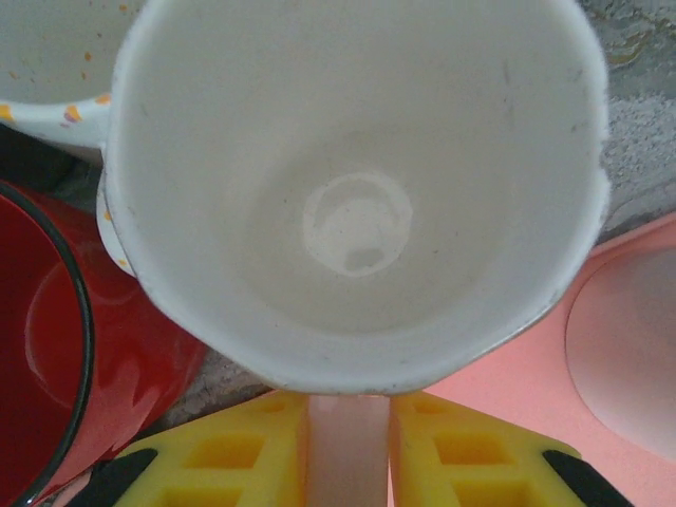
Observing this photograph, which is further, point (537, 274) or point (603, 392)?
point (603, 392)

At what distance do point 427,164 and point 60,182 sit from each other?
0.166 metres

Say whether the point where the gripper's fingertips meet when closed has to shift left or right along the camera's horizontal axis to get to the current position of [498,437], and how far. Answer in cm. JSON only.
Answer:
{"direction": "right", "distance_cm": 2.4}

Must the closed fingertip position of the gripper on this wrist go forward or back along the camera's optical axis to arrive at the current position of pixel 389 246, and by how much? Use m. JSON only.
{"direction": "forward", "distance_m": 0.037}

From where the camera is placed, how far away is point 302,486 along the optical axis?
7.9 centimetres

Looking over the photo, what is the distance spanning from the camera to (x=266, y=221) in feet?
0.366

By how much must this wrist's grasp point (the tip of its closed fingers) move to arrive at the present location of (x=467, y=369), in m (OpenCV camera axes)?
(0.049, 0.011, 0.073)

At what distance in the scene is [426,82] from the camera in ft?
0.323

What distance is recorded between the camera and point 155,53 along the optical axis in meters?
0.071

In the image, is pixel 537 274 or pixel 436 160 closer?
pixel 537 274

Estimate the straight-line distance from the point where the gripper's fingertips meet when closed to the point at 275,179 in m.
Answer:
0.063

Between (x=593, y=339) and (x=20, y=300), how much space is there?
0.224 meters

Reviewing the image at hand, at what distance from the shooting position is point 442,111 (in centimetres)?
10.1

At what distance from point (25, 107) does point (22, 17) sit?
47 millimetres

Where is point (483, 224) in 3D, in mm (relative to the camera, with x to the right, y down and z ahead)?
(31, -7, 92)

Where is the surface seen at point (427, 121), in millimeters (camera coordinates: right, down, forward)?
(22, -34, 107)

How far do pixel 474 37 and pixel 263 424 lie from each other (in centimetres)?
8.3

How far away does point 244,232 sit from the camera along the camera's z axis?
100 mm

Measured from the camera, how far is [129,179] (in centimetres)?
6.7

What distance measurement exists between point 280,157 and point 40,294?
0.132 meters

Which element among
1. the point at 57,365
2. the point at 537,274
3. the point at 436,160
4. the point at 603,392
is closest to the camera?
the point at 537,274

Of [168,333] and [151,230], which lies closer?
[151,230]

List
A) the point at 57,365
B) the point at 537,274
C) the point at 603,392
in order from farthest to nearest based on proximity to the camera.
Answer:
1. the point at 57,365
2. the point at 603,392
3. the point at 537,274

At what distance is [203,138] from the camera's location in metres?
0.087

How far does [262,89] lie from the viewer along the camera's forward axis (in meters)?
0.096

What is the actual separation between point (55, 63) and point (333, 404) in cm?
12.8

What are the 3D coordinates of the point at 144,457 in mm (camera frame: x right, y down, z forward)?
(-30, 30, 61)
